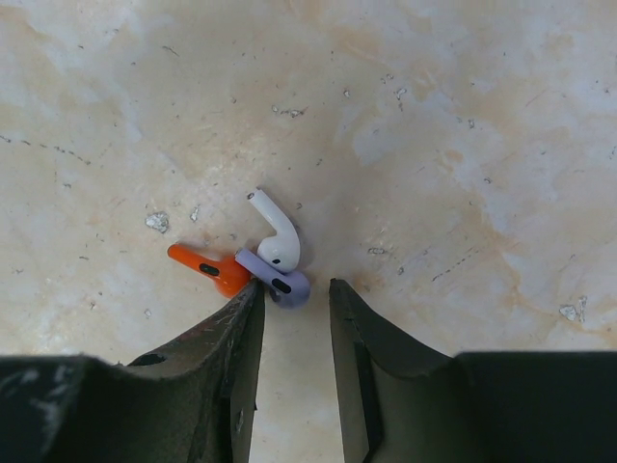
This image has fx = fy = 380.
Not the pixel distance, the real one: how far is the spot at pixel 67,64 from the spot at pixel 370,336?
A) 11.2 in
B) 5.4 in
B)
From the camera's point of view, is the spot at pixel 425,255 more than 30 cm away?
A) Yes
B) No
B)
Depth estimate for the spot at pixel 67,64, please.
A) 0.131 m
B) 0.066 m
A)
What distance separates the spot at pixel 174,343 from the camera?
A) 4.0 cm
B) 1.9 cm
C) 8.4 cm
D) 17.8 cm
C)
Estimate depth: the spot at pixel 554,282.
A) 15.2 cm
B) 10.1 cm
A)
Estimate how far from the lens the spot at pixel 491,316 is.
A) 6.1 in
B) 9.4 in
A)
